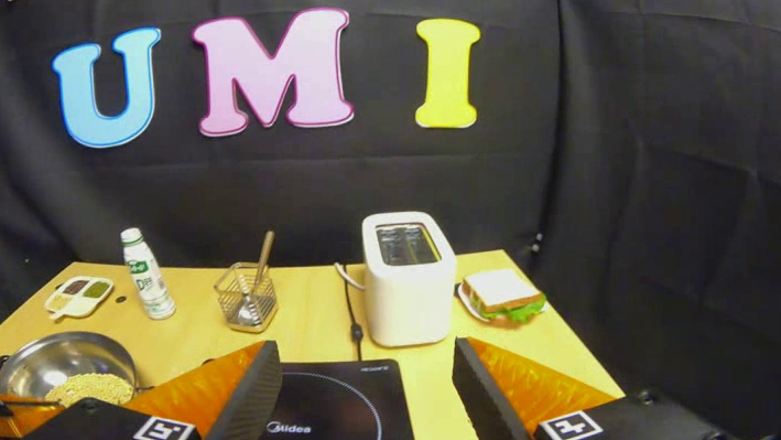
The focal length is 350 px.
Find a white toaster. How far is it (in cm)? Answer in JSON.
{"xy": [408, 279], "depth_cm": 46.7}
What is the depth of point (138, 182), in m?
0.79
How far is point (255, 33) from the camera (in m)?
0.76
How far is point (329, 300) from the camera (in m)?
0.67
